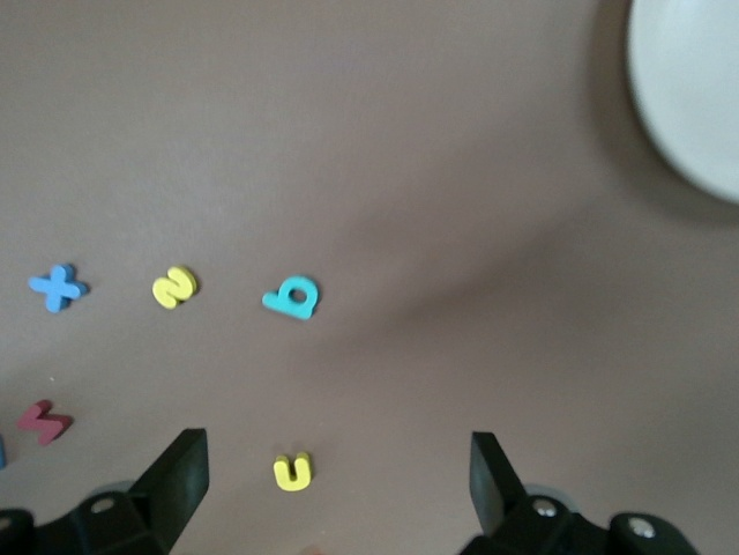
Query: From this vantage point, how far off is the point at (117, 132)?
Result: 0.262 meters.
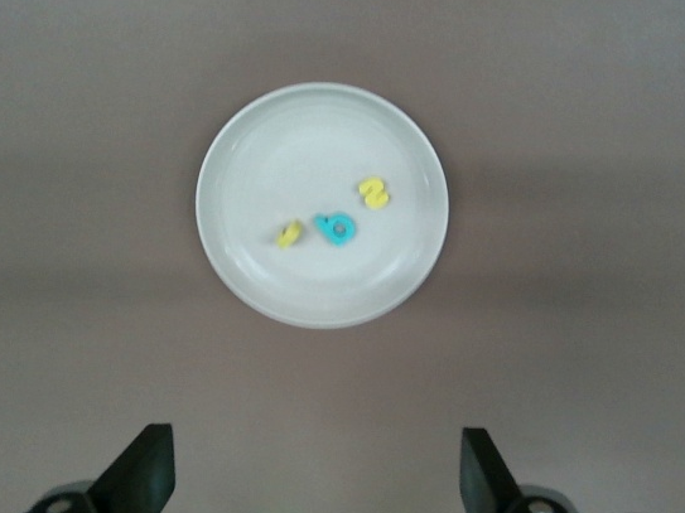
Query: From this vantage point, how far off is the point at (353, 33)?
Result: 0.359 meters.
